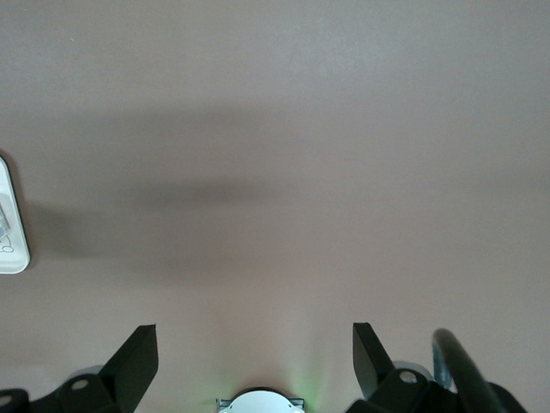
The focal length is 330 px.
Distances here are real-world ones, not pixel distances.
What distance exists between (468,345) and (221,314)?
494 millimetres

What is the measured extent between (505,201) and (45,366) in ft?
3.015

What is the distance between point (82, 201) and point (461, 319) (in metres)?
0.715

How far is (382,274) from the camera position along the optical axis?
0.595m

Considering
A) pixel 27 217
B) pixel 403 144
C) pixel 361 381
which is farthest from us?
pixel 27 217

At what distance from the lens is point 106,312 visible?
2.036 feet

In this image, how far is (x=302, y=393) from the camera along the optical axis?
701 mm

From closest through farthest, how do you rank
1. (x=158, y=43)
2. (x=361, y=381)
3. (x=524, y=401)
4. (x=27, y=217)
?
(x=361, y=381) < (x=158, y=43) < (x=27, y=217) < (x=524, y=401)

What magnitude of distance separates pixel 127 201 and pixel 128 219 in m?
0.032

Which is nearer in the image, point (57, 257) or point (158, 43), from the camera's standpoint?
point (158, 43)

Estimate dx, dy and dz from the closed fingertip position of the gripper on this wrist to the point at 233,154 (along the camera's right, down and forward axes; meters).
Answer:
(-0.057, -0.142, 0.352)

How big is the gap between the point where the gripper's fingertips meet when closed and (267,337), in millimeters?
519

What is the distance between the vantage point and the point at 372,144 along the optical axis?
51.2 centimetres

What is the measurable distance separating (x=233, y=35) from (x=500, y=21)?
36.8 cm

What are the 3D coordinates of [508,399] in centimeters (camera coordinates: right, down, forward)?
(6.5, 5.4, 9.3)

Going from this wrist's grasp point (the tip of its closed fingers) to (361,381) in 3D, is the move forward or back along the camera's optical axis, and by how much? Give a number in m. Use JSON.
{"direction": "back", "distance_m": 0.028}

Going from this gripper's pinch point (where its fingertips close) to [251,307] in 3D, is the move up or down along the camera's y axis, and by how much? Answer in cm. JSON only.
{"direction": "down", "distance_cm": 12.6}

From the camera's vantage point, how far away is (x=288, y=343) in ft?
2.136

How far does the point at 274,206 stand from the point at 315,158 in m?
0.103

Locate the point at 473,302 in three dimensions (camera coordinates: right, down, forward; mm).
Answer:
(370, 178, 619)

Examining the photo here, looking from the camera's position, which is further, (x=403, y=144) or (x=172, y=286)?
(x=172, y=286)

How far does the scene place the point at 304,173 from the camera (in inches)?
20.77

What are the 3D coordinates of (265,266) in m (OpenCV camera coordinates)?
(-0.021, 0.103, 0.587)

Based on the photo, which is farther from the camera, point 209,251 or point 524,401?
point 524,401

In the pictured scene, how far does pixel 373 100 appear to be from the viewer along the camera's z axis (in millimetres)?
489

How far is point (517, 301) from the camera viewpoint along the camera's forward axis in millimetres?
620

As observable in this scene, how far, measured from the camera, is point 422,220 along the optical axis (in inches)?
21.97
